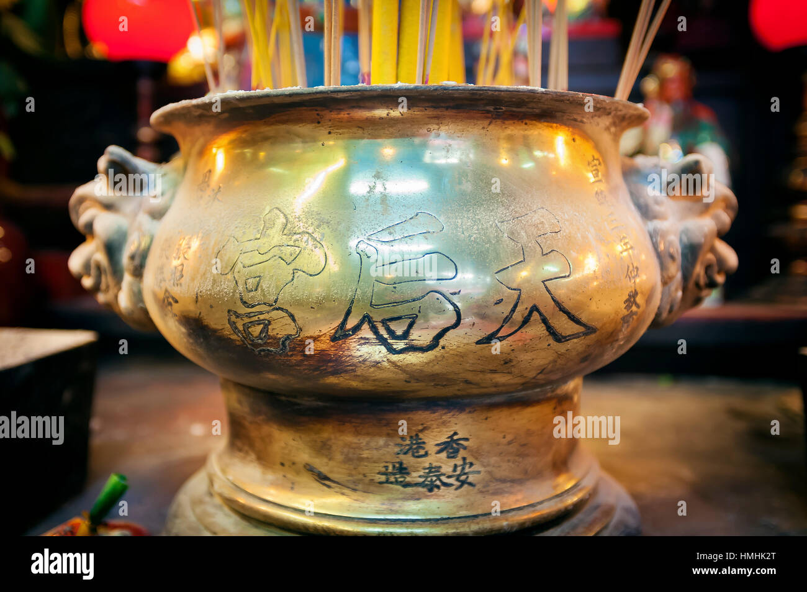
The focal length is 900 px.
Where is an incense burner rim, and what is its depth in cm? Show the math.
Location: (433, 95)
Endpoints: (155, 112), (643, 107)
Size in the image = √((643 - 155)² + (112 - 107)²) = 488 px
Actual size ≈ 28.8 cm
Depth = focal length × actual size / size in the image = 900 × 28.8 / 488 = 53.1 cm
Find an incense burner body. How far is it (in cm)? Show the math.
Location: (400, 289)
Endpoints: (85, 284), (710, 289)
Size in the image = √((710 - 85)² + (289 - 284)²) = 625 px
Actual size ≈ 37.7 cm
Depth = focal length × actual size / size in the image = 900 × 37.7 / 625 = 54.3 cm
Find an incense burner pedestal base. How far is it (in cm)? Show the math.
Location: (400, 468)
Endpoints: (193, 475), (629, 497)
Size in the image = √((629 - 193)² + (497 - 475)²) = 437 px
Actual size ≈ 27.8 cm
Depth = focal length × actual size / size in the image = 900 × 27.8 / 437 = 57.3 cm
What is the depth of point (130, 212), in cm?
61.8
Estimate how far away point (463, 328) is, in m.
0.505
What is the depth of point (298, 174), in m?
0.534
